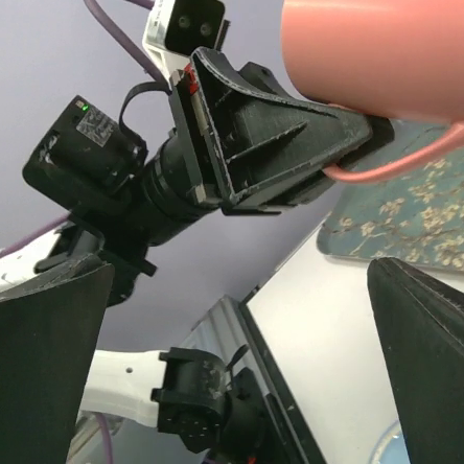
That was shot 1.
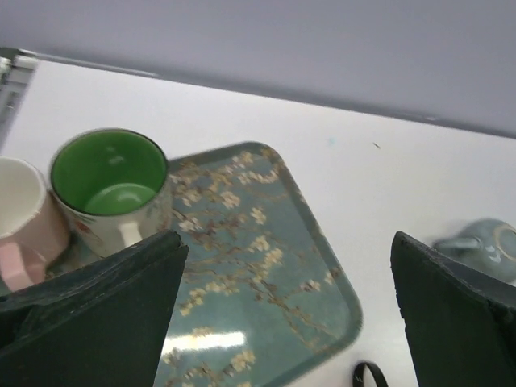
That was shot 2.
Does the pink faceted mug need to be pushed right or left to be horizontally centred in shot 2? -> Right.
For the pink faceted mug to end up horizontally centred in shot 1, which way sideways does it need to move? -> Left.
